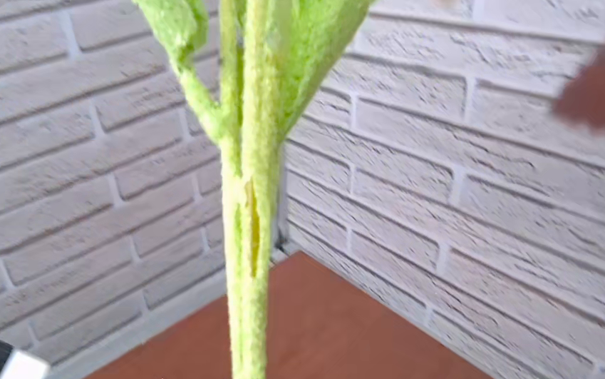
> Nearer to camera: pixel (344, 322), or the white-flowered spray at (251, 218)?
The white-flowered spray at (251, 218), by the look of it.
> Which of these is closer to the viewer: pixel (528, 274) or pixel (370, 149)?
Pixel (528, 274), it seems.
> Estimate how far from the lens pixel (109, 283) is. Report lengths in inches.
Pixel (109, 283) sits about 25.6 inches away.
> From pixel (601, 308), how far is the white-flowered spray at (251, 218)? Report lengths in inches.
I get 19.7 inches.
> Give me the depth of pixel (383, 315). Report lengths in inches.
That's 25.7 inches.
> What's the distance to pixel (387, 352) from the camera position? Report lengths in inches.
It's roughly 23.6 inches from the lens.
